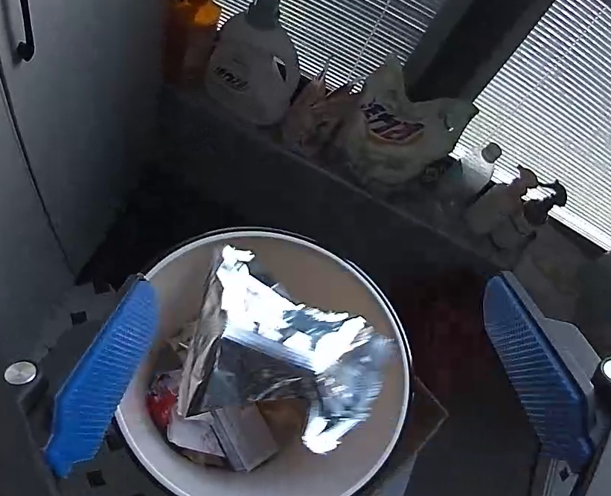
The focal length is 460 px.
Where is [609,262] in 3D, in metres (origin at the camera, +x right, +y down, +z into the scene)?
(0.654, 0.062, 0.839)

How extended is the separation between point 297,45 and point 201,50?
6.87 inches

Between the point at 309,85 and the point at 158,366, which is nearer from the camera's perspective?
the point at 158,366

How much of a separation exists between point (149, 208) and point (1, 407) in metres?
1.02

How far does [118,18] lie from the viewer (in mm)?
493

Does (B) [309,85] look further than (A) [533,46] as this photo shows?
Yes

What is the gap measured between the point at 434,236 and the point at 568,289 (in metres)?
0.35

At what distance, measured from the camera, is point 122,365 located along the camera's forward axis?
0.313 ft

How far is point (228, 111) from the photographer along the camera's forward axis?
31.51 inches

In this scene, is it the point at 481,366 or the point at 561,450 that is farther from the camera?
the point at 481,366

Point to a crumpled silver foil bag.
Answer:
(258, 342)

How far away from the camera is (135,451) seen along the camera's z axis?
0.28 m

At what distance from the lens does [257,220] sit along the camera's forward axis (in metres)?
1.03

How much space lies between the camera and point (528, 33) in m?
0.58

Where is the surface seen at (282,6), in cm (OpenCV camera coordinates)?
(-4.2, -40.9, 70.2)

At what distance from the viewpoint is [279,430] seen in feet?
1.74

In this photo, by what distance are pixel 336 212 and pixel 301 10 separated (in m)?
0.39

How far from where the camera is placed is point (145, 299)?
10.8 centimetres
